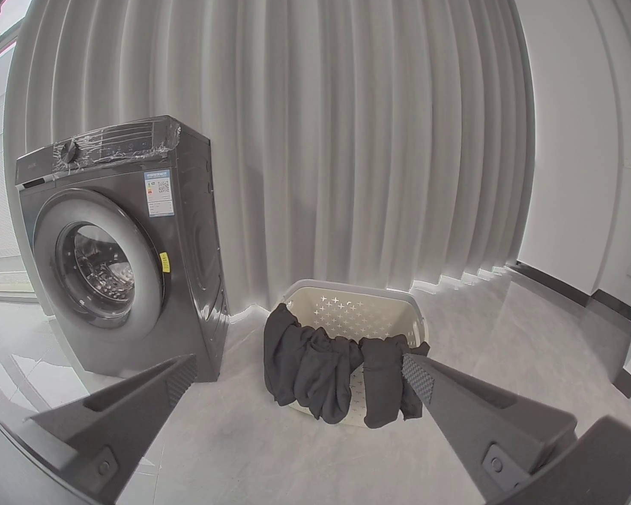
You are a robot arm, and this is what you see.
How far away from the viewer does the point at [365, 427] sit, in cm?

56.2 cm.

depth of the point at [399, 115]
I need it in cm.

Looks like 92.5 cm.

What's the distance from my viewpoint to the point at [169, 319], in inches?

I'd say 21.7 in.

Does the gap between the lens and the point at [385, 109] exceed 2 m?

no

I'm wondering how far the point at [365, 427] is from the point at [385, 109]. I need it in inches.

~49.7 in

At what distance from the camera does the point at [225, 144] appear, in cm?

Estimated at 81.5 cm.

